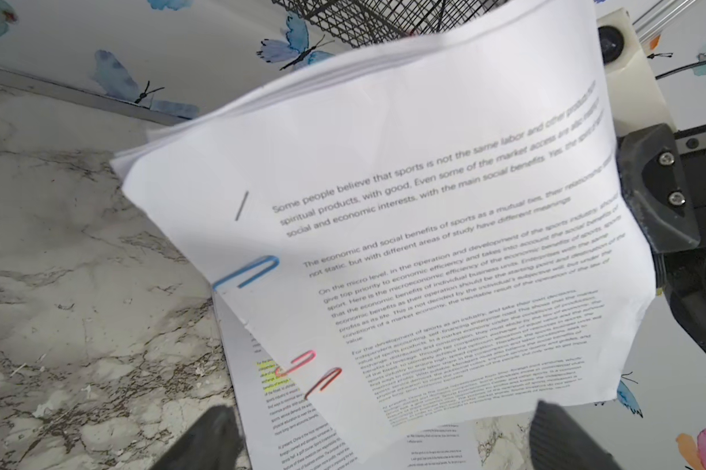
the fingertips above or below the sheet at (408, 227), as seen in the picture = Below.
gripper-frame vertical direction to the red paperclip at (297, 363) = Down.
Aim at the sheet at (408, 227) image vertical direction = Up.
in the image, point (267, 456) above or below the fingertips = Below.
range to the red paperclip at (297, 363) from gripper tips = 109 millimetres.
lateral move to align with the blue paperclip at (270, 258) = 42 millimetres left.
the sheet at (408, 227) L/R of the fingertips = Right.
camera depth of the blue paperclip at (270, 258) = 153 millimetres.
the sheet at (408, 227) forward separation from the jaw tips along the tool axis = 68 millimetres.
